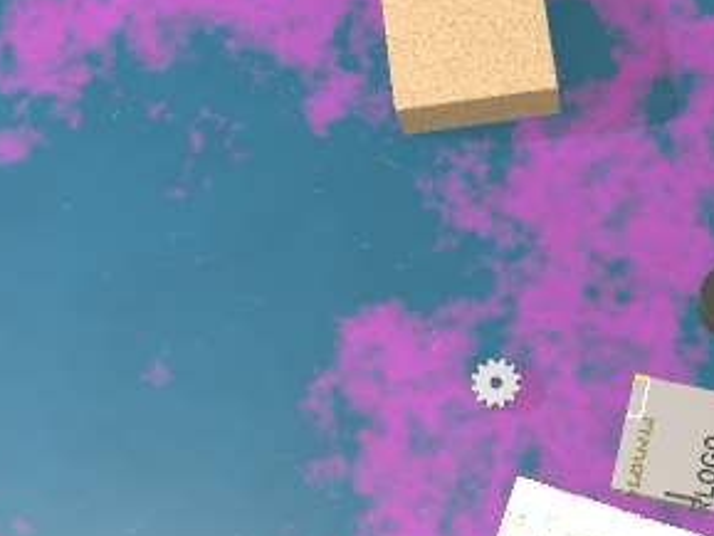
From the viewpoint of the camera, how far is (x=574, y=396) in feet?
3.111

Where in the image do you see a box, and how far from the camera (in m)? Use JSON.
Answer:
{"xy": [675, 445], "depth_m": 0.898}

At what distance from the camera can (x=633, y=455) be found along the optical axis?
0.901m

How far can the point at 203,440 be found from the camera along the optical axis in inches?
38.87

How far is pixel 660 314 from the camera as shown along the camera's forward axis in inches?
37.52

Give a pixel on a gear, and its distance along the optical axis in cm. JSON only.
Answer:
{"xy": [490, 391], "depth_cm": 94.9}

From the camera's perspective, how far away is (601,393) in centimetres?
94.5

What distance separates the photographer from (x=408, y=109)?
0.981 meters

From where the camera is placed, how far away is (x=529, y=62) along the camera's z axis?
972mm
